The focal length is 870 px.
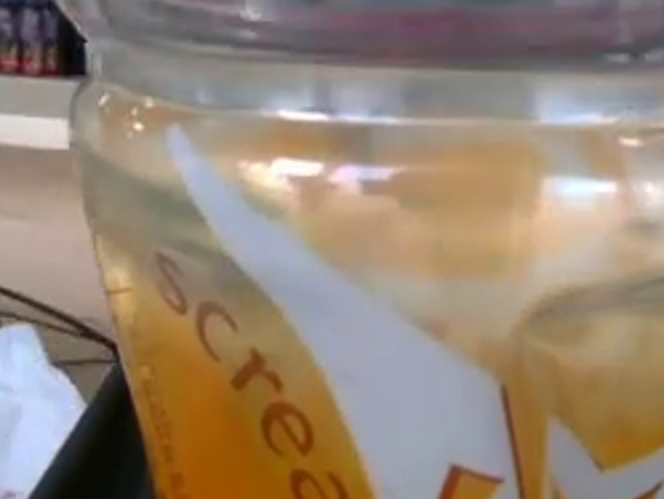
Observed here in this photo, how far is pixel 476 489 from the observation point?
68 mm

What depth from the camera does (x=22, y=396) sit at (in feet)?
1.227

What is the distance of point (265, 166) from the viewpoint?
0.212 ft

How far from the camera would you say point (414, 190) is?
2.46 inches

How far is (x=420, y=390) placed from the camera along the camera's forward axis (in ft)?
0.215

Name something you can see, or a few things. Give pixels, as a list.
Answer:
- juice bottle (468, 252)

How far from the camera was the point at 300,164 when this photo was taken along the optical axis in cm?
6.4

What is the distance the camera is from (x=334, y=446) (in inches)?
2.69

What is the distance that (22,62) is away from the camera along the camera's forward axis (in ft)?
6.644
